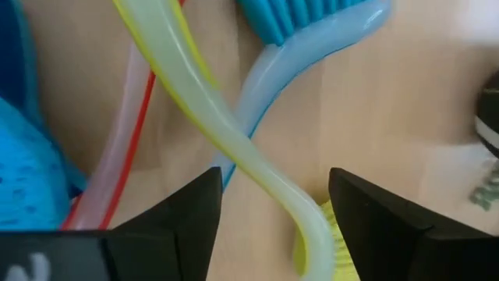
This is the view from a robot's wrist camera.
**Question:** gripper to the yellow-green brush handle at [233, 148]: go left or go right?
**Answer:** left

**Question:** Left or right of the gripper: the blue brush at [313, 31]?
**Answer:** right

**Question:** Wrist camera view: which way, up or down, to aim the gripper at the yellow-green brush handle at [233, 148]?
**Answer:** up

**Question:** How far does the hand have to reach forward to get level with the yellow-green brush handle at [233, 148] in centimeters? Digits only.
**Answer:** 1.1

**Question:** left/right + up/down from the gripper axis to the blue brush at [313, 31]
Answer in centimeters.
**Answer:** right 1.7 / up 6.1

